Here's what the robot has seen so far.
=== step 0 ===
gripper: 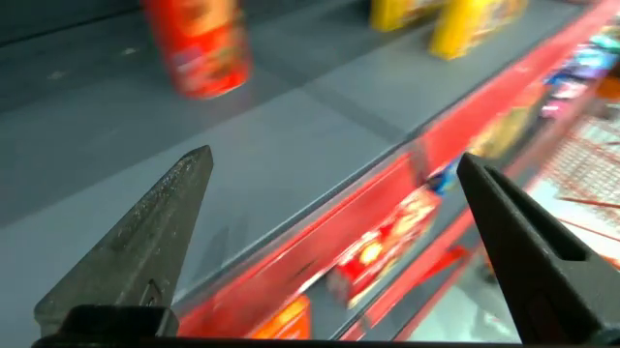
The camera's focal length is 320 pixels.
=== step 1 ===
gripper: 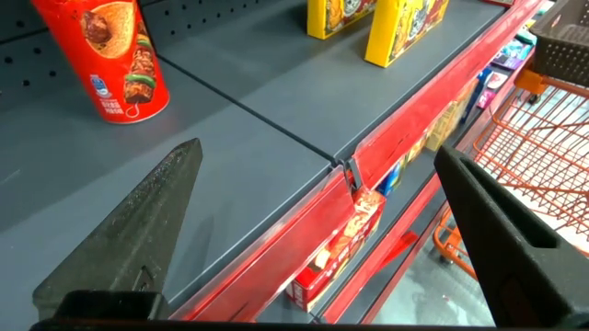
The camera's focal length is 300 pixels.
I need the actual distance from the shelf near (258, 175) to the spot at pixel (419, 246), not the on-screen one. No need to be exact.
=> The distance is about 1.00 m.
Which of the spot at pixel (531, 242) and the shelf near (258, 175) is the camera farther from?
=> The shelf near (258, 175) sits farther back.
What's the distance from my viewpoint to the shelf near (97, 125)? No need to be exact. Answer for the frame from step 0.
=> It's roughly 0.30 m from the lens.
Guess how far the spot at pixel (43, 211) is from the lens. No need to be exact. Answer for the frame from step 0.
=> The camera is 0.23 m from the spot at pixel (43, 211).
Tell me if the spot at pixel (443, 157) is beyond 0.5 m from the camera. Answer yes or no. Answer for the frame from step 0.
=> No
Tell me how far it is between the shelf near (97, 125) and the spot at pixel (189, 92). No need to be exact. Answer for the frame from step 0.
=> About 0.09 m, straight-line.
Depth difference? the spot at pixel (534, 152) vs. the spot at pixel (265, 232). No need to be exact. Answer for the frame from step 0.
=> It's 0.67 m deeper.
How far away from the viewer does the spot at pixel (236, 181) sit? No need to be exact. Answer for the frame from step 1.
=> Looks like 0.24 m.
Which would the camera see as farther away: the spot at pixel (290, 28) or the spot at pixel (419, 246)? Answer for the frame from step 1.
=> My answer is the spot at pixel (419, 246).
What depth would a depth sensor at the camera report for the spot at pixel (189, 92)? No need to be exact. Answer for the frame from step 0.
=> 0.32 m from the camera.
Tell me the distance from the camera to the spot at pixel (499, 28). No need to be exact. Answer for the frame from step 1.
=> Roughly 0.41 m.
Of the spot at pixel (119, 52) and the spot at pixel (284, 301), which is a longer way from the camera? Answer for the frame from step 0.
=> The spot at pixel (119, 52) is the more distant one.
